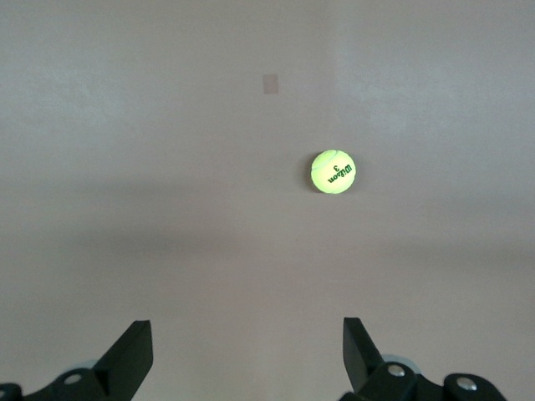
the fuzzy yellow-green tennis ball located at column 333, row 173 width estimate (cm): 6.6
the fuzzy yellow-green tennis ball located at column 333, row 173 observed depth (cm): 48.2
